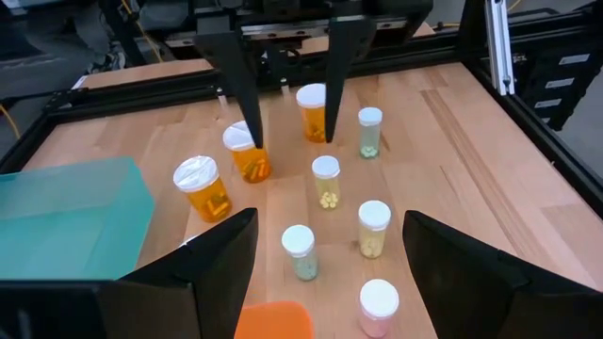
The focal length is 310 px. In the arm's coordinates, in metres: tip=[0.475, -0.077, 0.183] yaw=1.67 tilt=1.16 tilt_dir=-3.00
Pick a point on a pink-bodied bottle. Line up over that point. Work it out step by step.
Pink-bodied bottle: at (380, 299)
Spot straight below the gripper: below the picture
Offset right in the picture ~ 0.030 m
Offset up in the picture ~ 0.030 m
Picture right, in the arm's axes = (cos(yaw), sin(yaw)) = (cos(1.67), sin(1.67)) = (-0.099, 0.995)
Picture up, in the arm's axes = (-sin(yaw), cos(yaw)) = (-0.995, -0.099)
Move = offset right * picture right + offset up * picture up = 0.030 * (-0.099, 0.995) + 0.030 * (-0.995, -0.099) = (-0.033, 0.027) m
Goal = tip + move = (0.475, -0.077) + (-0.033, 0.027) = (0.442, -0.050) m
Length of the move = sqrt((-0.033)**2 + 0.027**2) = 0.043 m
Lined up before the move (within 0.02 m)? 0.043 >= 0.02, so no
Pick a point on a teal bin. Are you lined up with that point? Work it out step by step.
Teal bin: at (76, 207)
Spot straight below the gripper: below the picture
Offset right in the picture ~ -0.324 m
Offset up in the picture ~ 0.185 m
Picture right, in the arm's axes = (cos(yaw), sin(yaw)) = (cos(1.67), sin(1.67)) = (-0.099, 0.995)
Picture up, in the arm's axes = (-sin(yaw), cos(yaw)) = (-0.995, -0.099)
Move = offset right * picture right + offset up * picture up = -0.324 * (-0.099, 0.995) + 0.185 * (-0.995, -0.099) = (-0.152, -0.341) m
Goal = tip + move = (0.475, -0.077) + (-0.152, -0.341) = (0.323, -0.418) m
Length of the move = sqrt((-0.152)**2 + (-0.341)**2) = 0.373 m
Lined up (within 0.02 m)? 0.373 >= 0.02, so no
